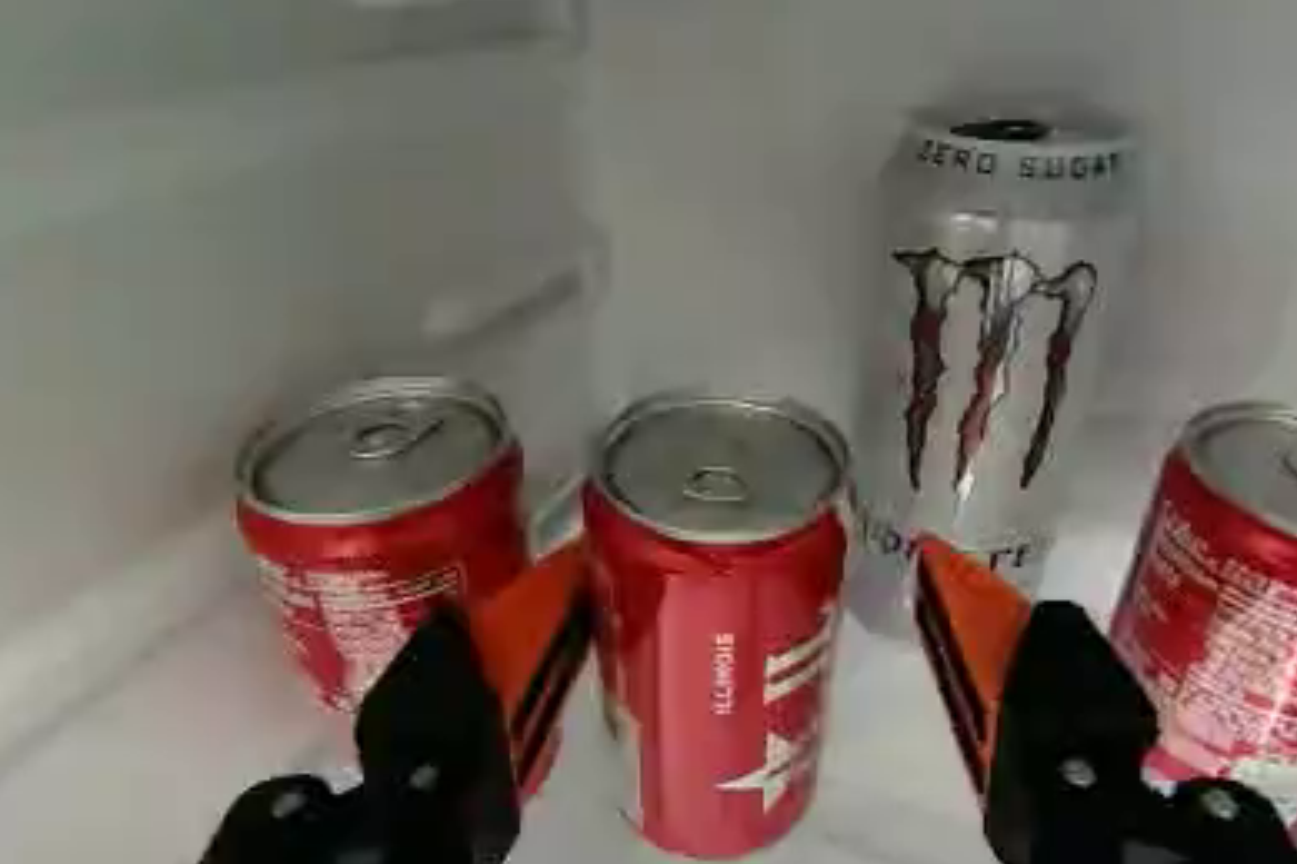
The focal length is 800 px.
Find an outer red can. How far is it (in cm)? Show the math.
Position in the image: (368, 558)
Edges: (267, 592), (519, 447)
Apparent size = sqrt((519 - 267)**2 + (592 - 447)**2) = 291 px
True size ~ 5.6 cm
Depth = focal length * true size / apparent size = 800 * 5.6 / 291 = 15.4 cm
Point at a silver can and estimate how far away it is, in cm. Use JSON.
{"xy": [995, 311], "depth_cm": 19.0}
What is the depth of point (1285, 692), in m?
0.160
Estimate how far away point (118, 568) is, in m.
0.157
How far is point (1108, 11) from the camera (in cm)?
21.4
